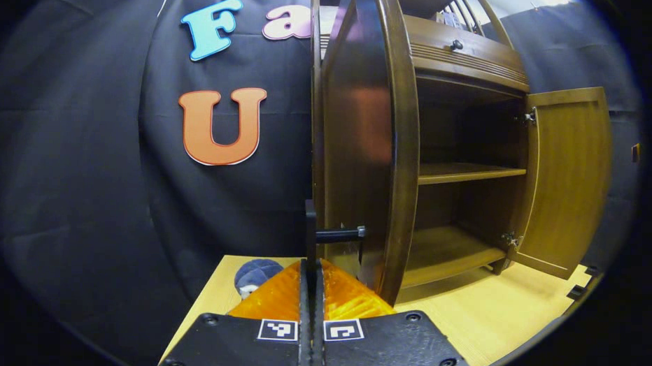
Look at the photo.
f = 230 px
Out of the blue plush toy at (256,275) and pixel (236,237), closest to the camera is the blue plush toy at (256,275).
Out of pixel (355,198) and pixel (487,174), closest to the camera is pixel (355,198).
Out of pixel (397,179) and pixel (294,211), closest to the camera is pixel (397,179).
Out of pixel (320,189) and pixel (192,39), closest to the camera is pixel (320,189).
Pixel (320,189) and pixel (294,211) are 45 centimeters apart.
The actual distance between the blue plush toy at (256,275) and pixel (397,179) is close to 28 centimeters.
